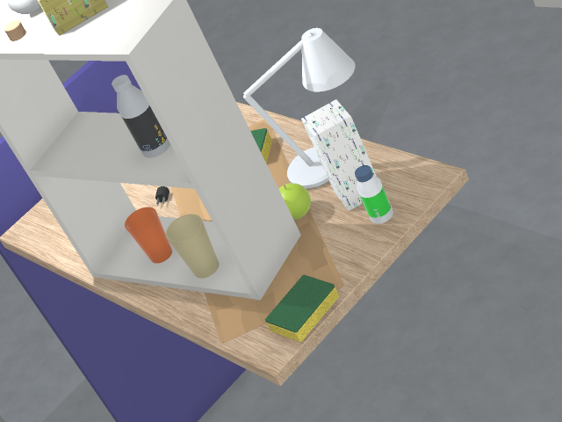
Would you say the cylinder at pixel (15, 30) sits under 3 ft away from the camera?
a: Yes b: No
b
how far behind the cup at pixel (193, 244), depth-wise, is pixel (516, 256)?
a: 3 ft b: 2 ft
a
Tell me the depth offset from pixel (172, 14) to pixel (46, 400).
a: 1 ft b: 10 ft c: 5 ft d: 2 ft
c
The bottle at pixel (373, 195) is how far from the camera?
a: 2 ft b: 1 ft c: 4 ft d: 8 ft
d
